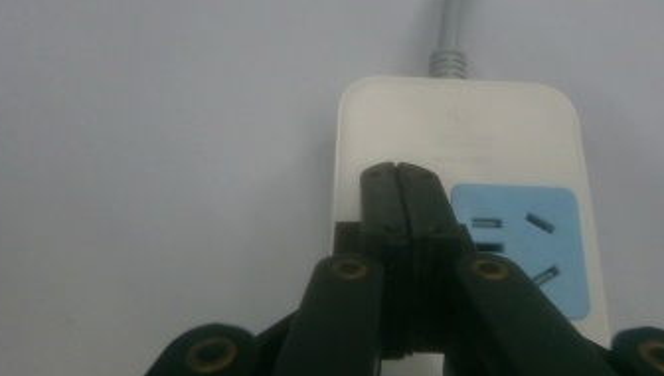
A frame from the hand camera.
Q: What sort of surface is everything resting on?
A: A plain, pale grey surface
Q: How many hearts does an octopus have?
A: Three
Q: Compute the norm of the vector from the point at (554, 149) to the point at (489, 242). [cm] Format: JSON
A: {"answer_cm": 3.5}
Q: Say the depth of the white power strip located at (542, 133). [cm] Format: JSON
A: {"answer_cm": 12.1}
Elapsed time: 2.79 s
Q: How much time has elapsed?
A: 2.79 s
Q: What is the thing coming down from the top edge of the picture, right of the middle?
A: A grey power cord
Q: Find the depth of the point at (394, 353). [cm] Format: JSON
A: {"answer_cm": 8.0}
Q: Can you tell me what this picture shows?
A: A dark robotic gripper with closed jaws is held over a white power strip that has a light blue socket panel and a grey cord.
